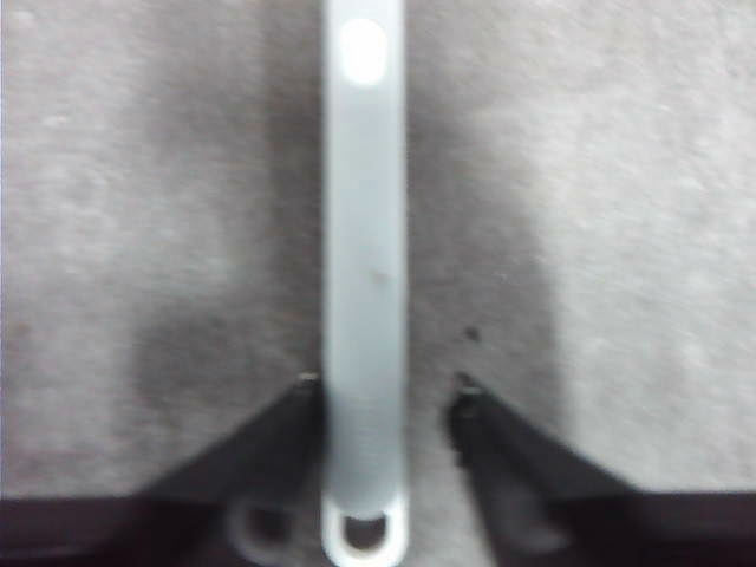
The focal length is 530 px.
three-part TCP move to the handle @ 365,273 (cm; count left and down and forward as positive) = 0, -3, 1
